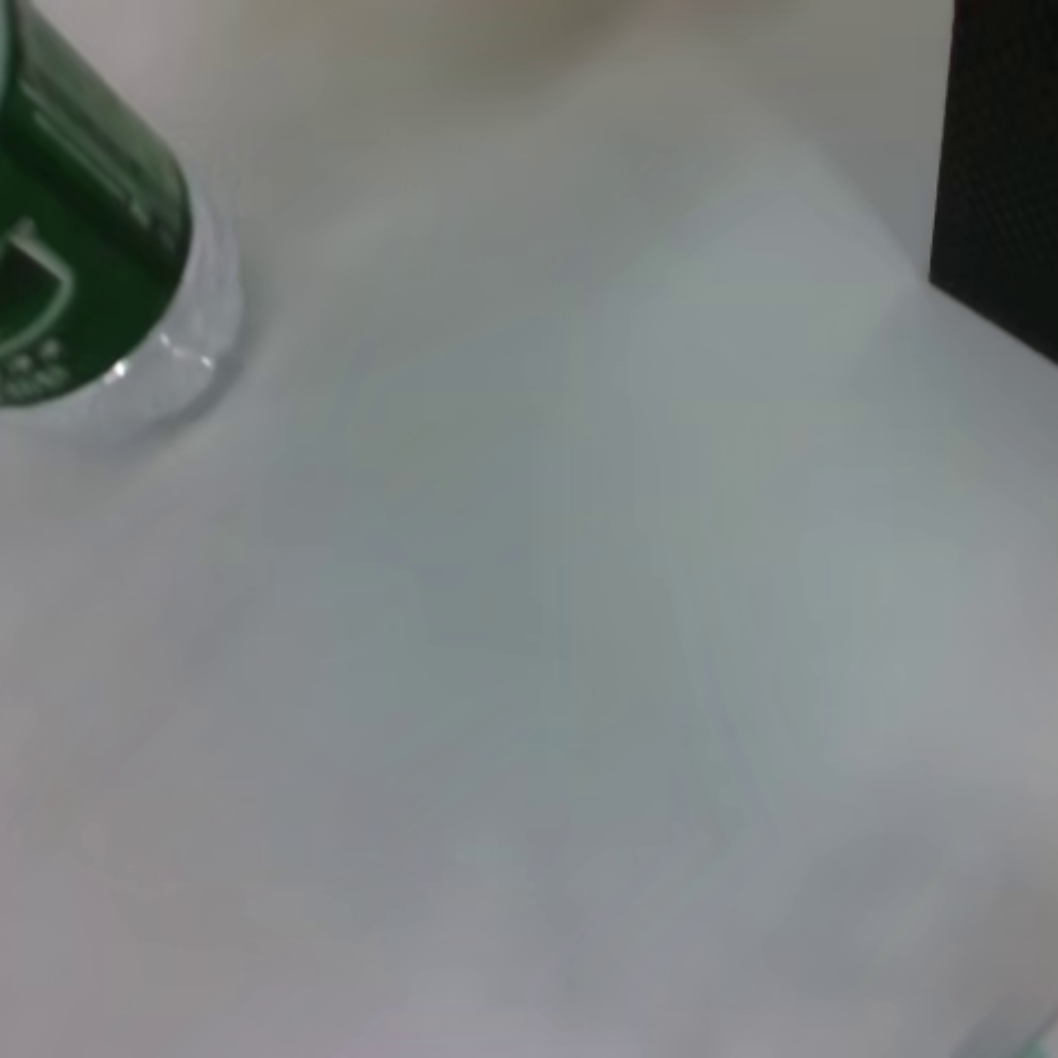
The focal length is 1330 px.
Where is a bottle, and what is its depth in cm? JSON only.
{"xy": [102, 274], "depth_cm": 21.2}
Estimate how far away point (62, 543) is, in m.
0.251
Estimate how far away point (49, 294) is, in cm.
20.6
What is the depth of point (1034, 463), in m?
0.232
